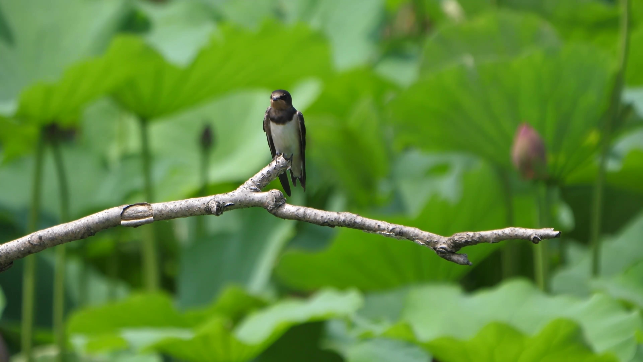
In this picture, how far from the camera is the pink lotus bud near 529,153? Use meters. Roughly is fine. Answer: 1.84
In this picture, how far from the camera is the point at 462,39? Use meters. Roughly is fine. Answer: 2.35
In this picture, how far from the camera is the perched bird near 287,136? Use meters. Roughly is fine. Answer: 1.24
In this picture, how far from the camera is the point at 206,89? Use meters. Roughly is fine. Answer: 2.36
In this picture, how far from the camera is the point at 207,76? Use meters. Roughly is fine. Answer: 2.33
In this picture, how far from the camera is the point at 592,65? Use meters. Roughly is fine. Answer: 1.98
